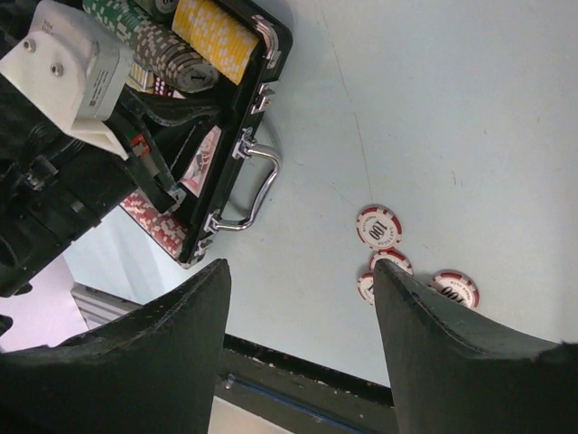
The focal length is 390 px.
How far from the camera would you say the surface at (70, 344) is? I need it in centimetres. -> 7.5 centimetres.
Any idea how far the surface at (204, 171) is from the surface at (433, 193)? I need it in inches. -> 8.5 inches.
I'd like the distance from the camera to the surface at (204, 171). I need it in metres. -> 0.385 metres.
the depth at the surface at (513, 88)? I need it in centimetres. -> 23.0 centimetres.
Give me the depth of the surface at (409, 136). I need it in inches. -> 11.0 inches.
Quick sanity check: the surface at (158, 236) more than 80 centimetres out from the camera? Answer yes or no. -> No.
